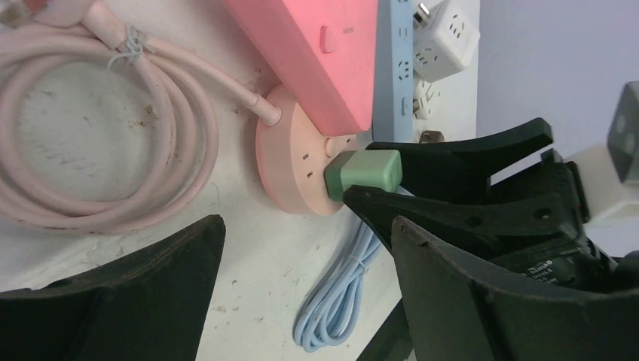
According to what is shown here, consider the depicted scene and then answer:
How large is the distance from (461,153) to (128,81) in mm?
209

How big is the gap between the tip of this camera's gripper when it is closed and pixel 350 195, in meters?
0.072

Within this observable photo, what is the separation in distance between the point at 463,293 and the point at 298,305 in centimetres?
24.8

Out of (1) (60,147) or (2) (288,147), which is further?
(2) (288,147)

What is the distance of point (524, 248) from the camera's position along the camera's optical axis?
169mm

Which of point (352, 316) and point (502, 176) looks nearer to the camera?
point (502, 176)

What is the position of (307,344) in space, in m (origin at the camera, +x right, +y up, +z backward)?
(-0.009, -0.148, -0.301)

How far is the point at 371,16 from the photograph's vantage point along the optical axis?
213mm

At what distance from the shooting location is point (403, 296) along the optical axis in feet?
0.420

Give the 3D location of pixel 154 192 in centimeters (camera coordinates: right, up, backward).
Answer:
(-9.1, -0.4, -18.1)

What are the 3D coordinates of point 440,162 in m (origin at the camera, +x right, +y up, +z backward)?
(0.089, 0.016, -0.235)

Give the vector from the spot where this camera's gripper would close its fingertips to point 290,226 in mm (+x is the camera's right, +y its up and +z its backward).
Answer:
(-18, -19, -128)

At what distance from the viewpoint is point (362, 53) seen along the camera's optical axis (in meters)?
0.207

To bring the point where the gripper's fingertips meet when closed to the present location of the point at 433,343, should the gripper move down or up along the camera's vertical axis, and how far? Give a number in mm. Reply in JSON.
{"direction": "down", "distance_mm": 30}

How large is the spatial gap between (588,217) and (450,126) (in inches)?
14.93

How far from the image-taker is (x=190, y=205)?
0.668 ft

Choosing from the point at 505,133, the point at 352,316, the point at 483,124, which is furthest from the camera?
the point at 483,124

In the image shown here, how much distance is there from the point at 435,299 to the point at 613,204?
136 mm

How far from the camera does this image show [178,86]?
0.582 ft

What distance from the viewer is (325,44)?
0.169 meters

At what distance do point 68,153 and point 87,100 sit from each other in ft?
0.087

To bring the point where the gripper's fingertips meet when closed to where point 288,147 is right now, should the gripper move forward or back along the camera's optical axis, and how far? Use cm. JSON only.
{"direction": "forward", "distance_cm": 5.0}

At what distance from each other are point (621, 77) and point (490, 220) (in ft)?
1.876

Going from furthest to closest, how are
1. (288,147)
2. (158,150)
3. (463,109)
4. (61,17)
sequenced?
1. (463,109)
2. (288,147)
3. (158,150)
4. (61,17)

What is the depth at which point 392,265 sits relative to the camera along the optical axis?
1.464 feet

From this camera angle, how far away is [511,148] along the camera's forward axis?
21.3 centimetres

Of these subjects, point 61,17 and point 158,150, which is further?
point 158,150
